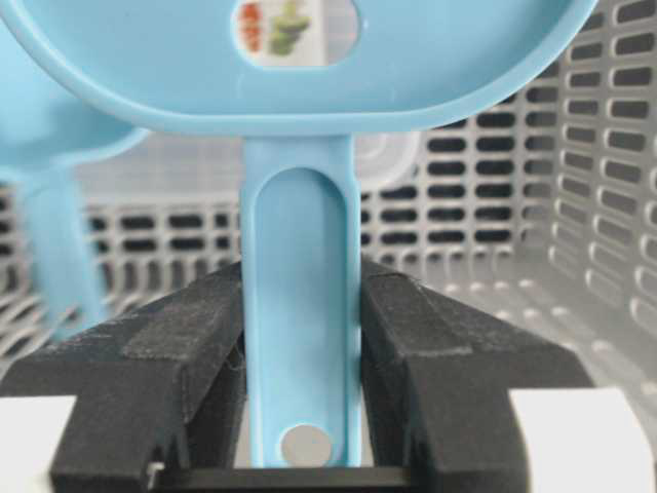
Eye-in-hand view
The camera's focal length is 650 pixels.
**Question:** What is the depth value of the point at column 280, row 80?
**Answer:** 13.5 centimeters

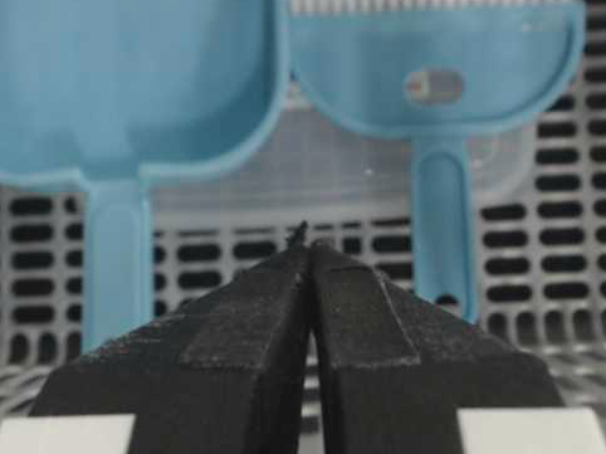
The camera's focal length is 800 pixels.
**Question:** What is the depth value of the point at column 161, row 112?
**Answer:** 35.2 centimeters

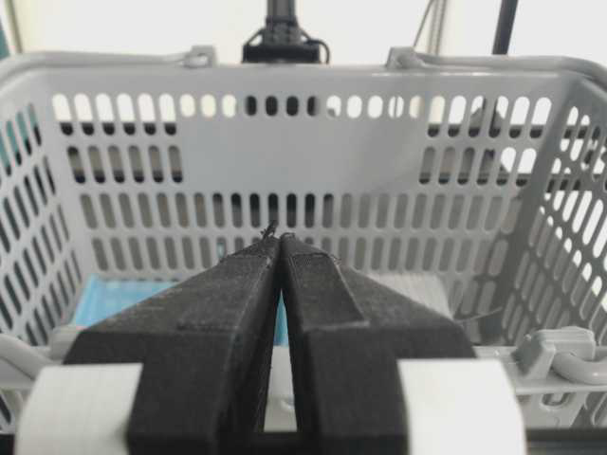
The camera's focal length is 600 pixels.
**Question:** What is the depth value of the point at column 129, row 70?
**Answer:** 40.7 centimeters

